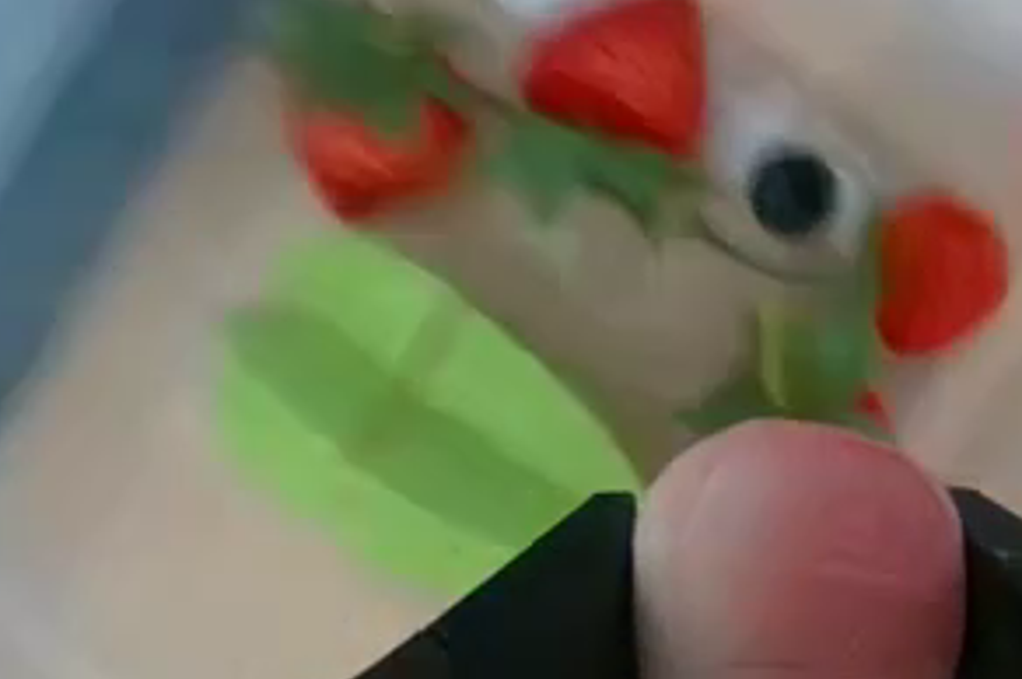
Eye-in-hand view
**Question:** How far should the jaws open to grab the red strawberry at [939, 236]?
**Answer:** Around 0.020 meters.

